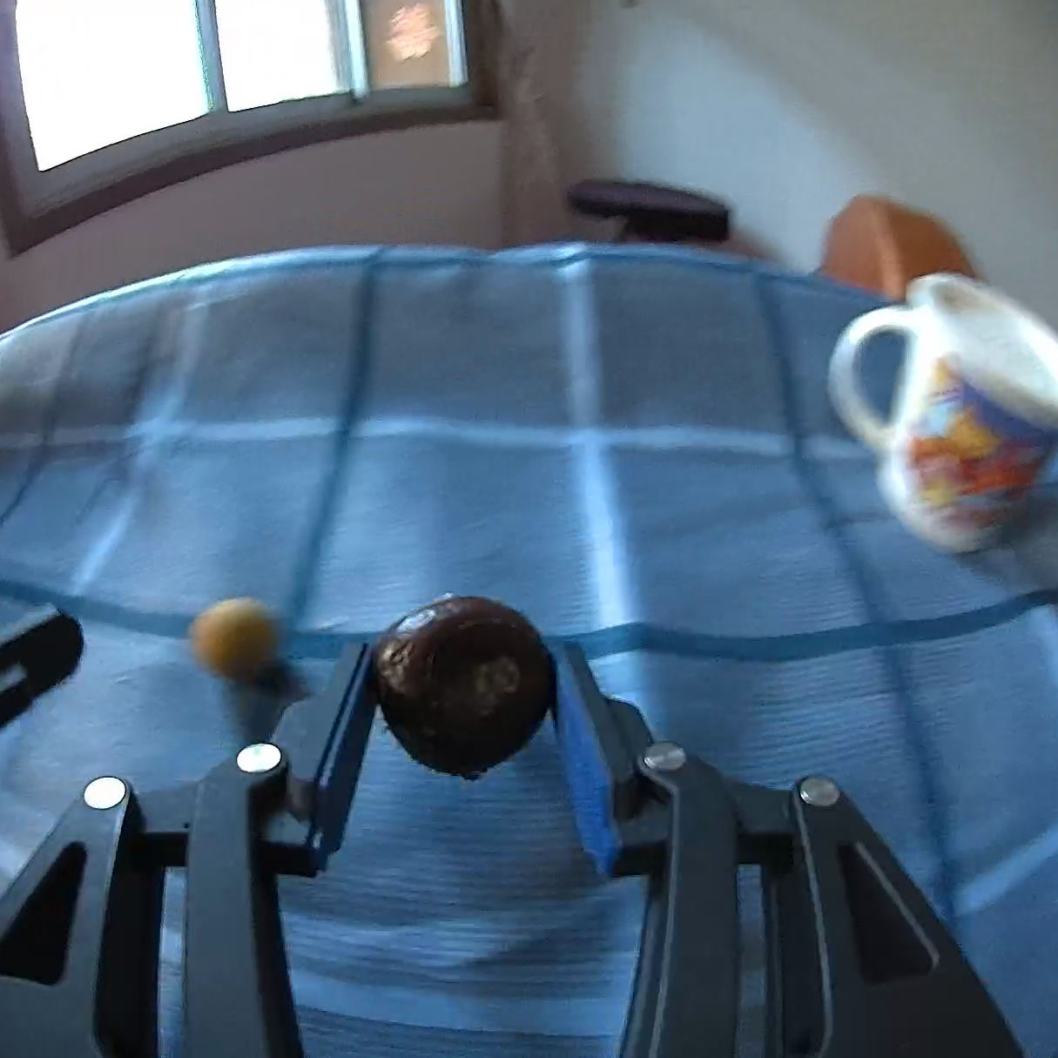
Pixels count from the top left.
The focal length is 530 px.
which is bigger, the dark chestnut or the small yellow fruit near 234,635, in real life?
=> the dark chestnut
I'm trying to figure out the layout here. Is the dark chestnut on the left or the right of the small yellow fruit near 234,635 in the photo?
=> right
